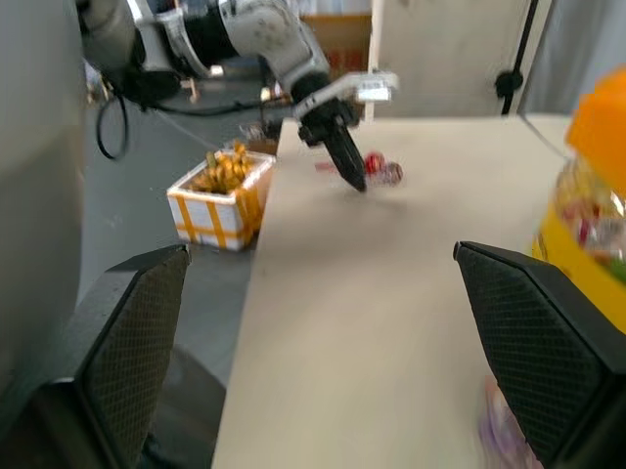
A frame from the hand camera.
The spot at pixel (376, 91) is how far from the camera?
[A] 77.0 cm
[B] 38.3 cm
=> [B] 38.3 cm
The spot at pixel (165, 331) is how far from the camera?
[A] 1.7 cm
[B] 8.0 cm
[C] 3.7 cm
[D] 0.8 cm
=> [B] 8.0 cm
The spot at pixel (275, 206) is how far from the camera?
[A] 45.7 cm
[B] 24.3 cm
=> [A] 45.7 cm
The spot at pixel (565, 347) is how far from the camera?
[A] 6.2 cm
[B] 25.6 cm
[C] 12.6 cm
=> [A] 6.2 cm
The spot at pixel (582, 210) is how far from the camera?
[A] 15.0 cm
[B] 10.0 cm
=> [A] 15.0 cm
